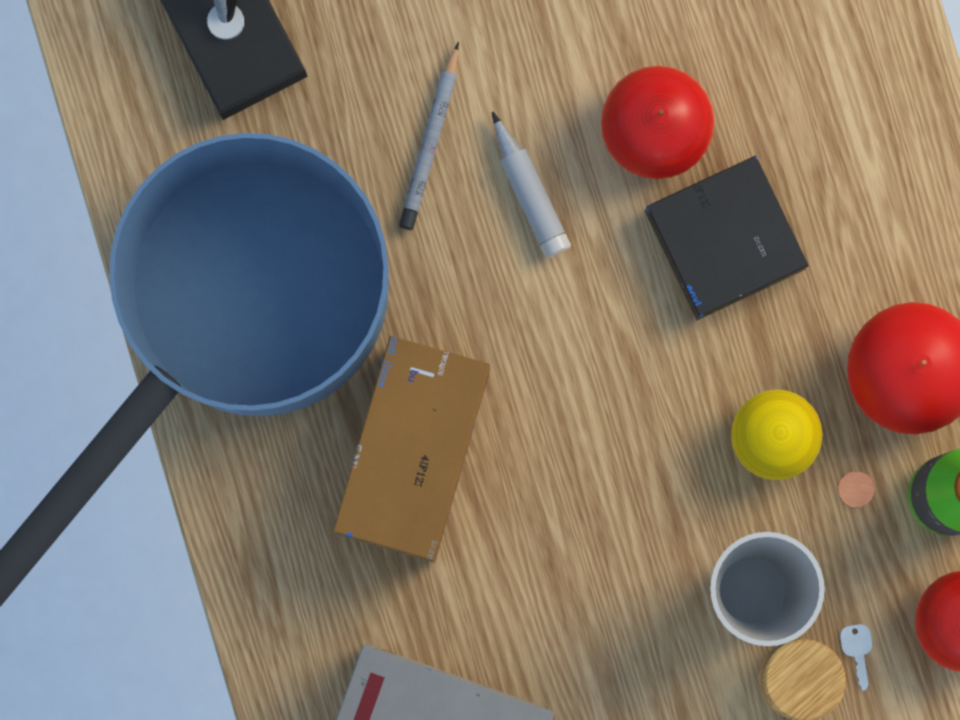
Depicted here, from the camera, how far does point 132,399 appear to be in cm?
190.3

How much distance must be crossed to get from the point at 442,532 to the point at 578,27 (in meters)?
0.34

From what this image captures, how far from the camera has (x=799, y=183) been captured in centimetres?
201.0

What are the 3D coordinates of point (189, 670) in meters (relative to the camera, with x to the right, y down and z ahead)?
(-0.263, 0.281, 2.843)

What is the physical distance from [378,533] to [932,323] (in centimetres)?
36.5

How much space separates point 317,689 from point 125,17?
448 millimetres

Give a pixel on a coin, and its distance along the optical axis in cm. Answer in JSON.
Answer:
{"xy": [856, 489], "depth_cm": 199.2}

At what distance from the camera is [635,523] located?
1.99 meters

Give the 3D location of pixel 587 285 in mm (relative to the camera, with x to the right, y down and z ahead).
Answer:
(69, -48, 2005)

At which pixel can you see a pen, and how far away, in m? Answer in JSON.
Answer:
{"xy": [429, 143], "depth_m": 2.002}

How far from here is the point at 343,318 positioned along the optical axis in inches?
78.71

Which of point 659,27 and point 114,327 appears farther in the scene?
point 114,327

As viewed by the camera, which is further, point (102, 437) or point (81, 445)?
point (81, 445)

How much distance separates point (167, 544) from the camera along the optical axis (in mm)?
2852

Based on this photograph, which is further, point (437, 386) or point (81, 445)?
point (81, 445)

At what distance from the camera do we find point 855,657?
6.505 ft

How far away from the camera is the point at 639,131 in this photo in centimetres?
194.9

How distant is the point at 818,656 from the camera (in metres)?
1.95

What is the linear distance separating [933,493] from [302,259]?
0.43 meters
